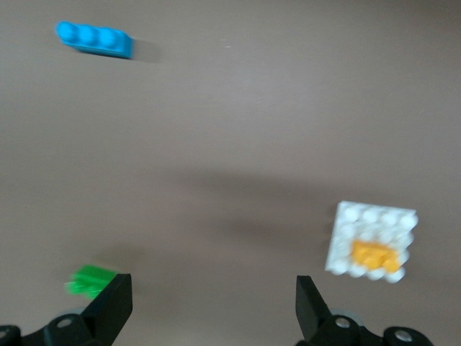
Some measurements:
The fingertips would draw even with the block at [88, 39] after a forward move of 10.8 inches.
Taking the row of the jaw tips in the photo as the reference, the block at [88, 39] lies above it.
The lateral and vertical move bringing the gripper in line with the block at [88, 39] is 8.2 inches to the left and 9.7 inches up.
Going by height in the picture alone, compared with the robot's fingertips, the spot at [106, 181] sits higher.
